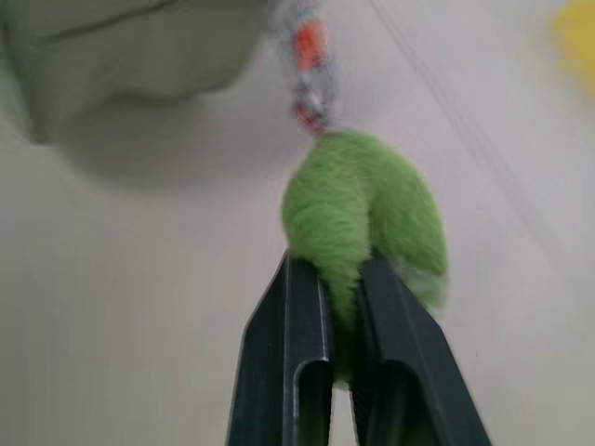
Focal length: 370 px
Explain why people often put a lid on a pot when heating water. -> A lid traps heat and steam, so the water boils faster and uses less energy.
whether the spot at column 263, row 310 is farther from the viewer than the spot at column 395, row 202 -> No.
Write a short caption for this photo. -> Gripper holding a fuzzy green object
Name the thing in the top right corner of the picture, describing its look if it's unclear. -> It is a blurry yellow object that is only partly in view.
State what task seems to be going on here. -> A gripper seems to be picking up or moving a soft green item above a pale surface.
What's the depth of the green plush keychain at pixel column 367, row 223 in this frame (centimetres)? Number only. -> 8.5
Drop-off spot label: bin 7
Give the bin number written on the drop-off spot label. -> Bin 7
